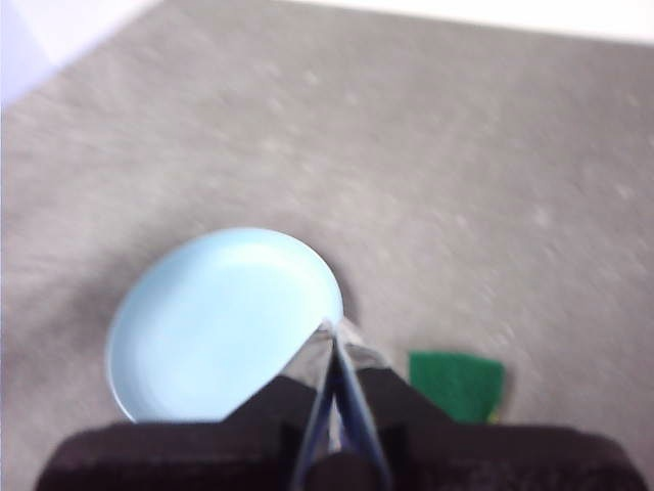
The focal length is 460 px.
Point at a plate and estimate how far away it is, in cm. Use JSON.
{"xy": [221, 317], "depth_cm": 41.7}
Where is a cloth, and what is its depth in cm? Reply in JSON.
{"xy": [458, 385], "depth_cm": 31.7}
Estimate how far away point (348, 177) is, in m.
0.516
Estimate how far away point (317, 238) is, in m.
0.465
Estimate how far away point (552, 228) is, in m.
0.432
